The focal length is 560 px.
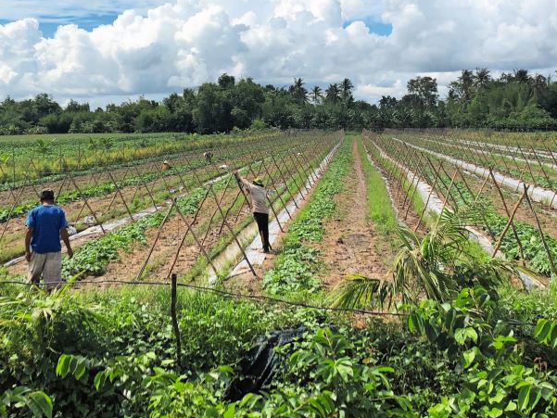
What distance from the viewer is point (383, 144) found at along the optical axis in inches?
2148

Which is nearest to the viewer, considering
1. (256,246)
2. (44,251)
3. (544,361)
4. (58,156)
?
(544,361)

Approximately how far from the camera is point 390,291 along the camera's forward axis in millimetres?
5844

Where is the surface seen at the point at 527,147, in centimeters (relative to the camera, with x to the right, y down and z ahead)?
(1671, -416, 3778)

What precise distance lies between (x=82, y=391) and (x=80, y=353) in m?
0.36

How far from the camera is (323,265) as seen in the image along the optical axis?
10731mm

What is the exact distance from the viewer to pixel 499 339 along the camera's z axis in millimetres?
4644

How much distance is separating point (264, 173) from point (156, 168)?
19.0 feet

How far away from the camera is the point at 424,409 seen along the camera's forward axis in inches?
199

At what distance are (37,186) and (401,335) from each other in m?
20.2

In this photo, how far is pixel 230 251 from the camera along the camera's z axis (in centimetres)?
1264

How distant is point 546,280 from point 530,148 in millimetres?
34925

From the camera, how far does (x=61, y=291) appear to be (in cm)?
564

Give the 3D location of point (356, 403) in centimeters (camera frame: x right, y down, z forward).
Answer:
(63, 157, 467)

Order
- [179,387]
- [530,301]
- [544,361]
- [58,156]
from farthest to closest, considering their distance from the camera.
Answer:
[58,156] > [530,301] > [544,361] > [179,387]

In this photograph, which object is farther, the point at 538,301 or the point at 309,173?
the point at 309,173

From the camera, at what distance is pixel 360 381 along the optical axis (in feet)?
15.4

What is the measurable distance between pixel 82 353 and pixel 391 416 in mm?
2926

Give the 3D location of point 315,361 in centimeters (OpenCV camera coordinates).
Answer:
(32, 131, 497)

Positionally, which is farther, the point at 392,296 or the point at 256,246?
the point at 256,246

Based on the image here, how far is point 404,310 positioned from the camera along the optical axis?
5343 millimetres

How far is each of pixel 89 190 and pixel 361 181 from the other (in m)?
11.8

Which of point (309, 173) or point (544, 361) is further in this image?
point (309, 173)
